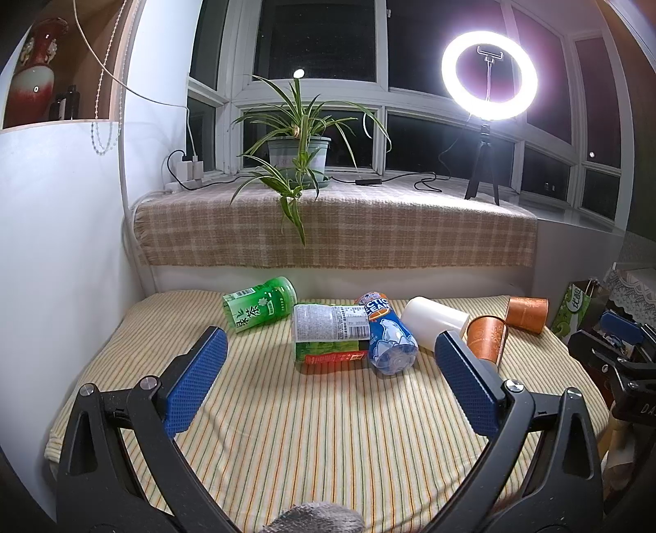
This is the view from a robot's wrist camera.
Viewed from the camera, which direction does the white cup @ 427,319 move if it trades places with the green cup @ 272,300: right or left?
Answer: left
If the gripper drifted off the white cup @ 427,319 and ended up over the green cup @ 272,300, which way did it drift, right or left?
Answer: left
